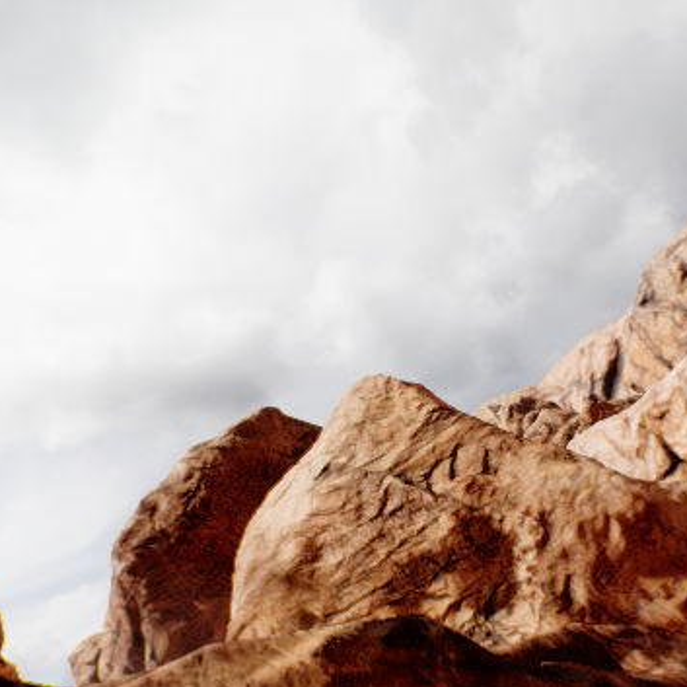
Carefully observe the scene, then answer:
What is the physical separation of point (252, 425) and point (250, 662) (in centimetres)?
5874

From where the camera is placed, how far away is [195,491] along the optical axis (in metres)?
55.1

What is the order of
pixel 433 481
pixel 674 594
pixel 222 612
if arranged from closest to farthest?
pixel 674 594 → pixel 433 481 → pixel 222 612

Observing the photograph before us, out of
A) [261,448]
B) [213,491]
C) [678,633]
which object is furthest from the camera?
[261,448]

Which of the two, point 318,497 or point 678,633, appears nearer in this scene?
point 678,633

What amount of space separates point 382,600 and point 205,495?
2913cm

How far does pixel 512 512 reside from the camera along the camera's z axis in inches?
1203

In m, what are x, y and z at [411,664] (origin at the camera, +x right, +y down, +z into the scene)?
(0.54, 2.58, 4.67)

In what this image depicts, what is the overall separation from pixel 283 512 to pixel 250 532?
6.06m

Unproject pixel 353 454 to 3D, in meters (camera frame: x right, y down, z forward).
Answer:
(0.72, 7.27, 39.02)

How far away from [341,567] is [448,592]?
18.4 feet

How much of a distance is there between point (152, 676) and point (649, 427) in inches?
2223

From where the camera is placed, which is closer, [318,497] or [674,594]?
[674,594]

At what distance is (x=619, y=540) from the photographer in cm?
2765

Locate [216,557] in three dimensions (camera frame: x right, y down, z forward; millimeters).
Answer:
(-10314, 18068, 51385)

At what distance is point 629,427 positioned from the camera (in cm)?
6493

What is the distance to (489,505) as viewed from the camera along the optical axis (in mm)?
31339

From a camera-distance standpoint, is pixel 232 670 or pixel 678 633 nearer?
pixel 232 670

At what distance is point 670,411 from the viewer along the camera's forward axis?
166 feet

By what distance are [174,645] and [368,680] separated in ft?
160

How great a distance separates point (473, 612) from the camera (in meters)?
28.0

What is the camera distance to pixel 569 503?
2950 cm

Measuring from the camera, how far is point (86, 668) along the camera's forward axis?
2560 inches
